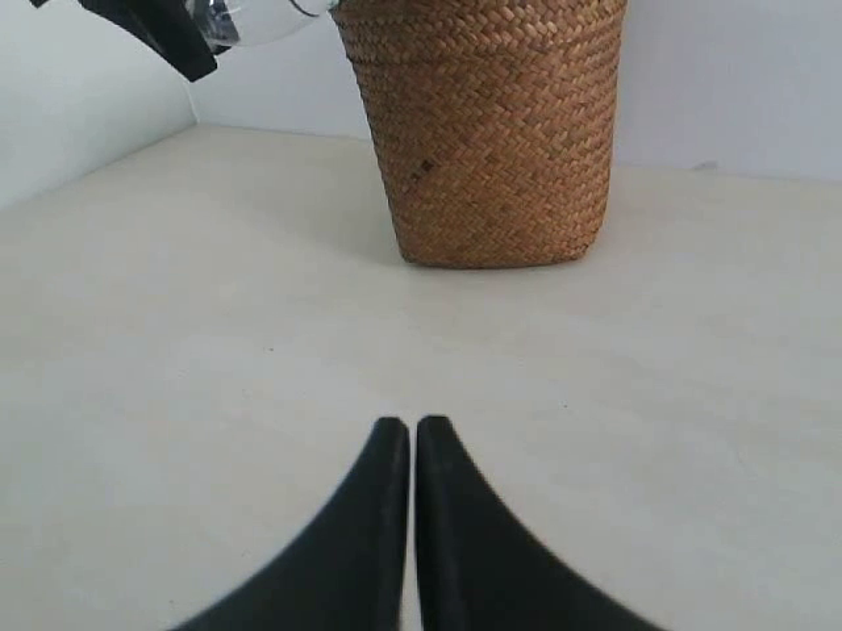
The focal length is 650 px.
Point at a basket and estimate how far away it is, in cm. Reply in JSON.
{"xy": [490, 95], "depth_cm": 45.6}
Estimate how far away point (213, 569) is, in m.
0.350
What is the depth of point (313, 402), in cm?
45.3
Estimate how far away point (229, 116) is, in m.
1.083
